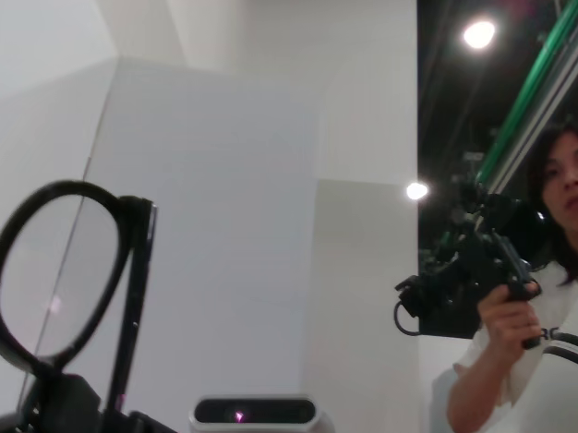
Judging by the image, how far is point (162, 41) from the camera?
1322 millimetres

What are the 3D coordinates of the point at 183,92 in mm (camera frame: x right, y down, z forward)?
(-189, -222, 1009)

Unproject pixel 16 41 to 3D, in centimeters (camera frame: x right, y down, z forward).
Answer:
(-34.1, -22.0, 70.9)

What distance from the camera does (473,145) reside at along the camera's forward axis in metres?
4.60

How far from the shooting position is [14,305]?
74.4cm

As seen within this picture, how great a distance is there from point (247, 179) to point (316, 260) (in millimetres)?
948

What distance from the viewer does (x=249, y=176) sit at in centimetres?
94.5

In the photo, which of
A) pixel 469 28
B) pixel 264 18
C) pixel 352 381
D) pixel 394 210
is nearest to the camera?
pixel 352 381

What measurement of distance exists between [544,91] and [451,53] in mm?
823

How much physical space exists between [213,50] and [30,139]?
1186mm

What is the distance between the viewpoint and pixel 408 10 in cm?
244.8

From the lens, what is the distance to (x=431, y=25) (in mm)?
3583

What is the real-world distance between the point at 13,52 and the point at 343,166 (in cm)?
144.0

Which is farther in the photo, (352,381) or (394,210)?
(394,210)

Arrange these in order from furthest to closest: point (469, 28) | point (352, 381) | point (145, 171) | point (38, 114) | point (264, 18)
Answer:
point (469, 28)
point (264, 18)
point (352, 381)
point (145, 171)
point (38, 114)

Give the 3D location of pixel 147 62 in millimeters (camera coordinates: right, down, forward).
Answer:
(-259, -282, 1033)

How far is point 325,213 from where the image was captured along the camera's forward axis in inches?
76.42

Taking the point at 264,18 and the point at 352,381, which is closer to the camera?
the point at 352,381

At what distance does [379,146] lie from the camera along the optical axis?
2086 mm

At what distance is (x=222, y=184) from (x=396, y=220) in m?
1.11

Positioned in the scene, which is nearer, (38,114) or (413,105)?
(38,114)

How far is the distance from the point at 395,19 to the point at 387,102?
1.505ft

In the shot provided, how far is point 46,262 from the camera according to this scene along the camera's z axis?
2.684 ft
